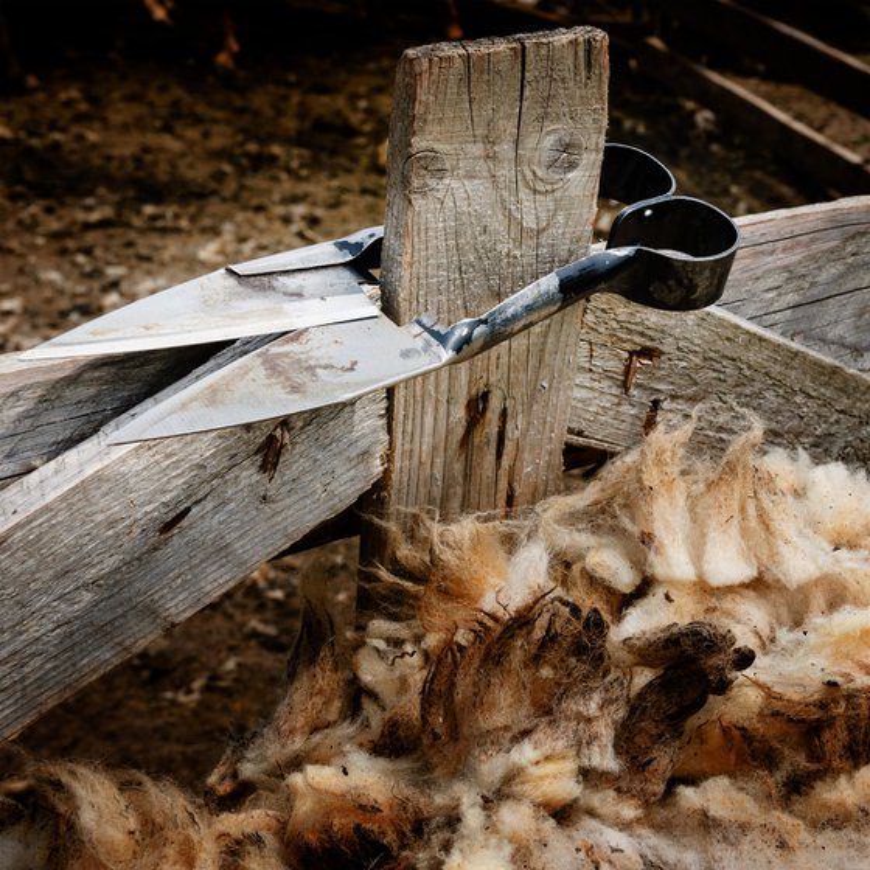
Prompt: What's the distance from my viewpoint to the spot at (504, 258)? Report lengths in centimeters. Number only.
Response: 80.9

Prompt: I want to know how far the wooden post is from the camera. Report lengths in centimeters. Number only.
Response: 80.0

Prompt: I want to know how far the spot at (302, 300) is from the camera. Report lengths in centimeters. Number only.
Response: 77.5

